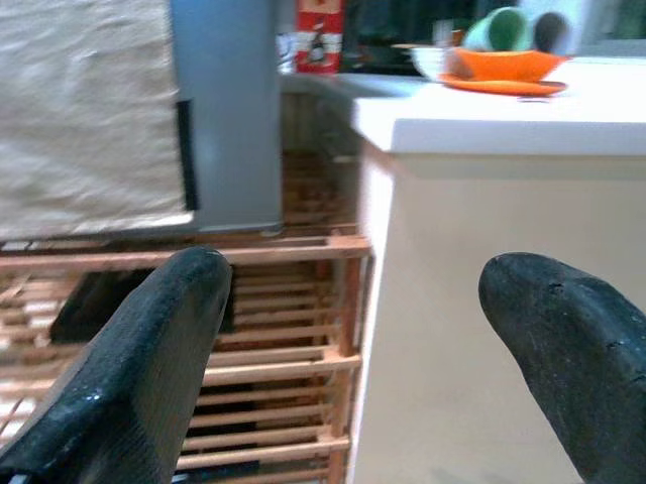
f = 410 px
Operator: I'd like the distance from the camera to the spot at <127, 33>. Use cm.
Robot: Depth: 37.9 cm.
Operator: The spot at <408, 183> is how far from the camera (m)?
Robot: About 0.455 m.
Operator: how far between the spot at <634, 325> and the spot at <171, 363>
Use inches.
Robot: Around 2.9 in.
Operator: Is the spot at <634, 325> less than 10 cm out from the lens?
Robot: Yes
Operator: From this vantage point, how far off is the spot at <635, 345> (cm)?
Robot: About 6.0 cm from the camera.
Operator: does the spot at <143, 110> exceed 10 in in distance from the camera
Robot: Yes
